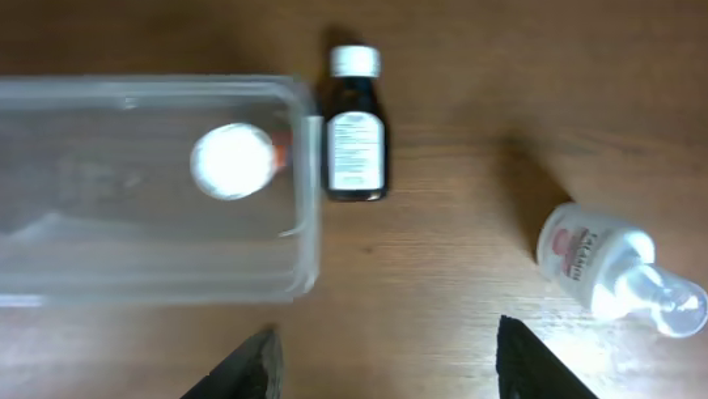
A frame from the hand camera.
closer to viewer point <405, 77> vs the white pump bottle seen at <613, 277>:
the white pump bottle seen at <613, 277>
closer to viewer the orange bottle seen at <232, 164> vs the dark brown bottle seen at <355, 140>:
the orange bottle
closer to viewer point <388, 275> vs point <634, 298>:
point <634, 298>
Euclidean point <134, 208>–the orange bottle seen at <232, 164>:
200 millimetres
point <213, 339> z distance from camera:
376 millimetres
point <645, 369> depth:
361 millimetres
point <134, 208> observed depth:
358 millimetres
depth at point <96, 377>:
389 millimetres
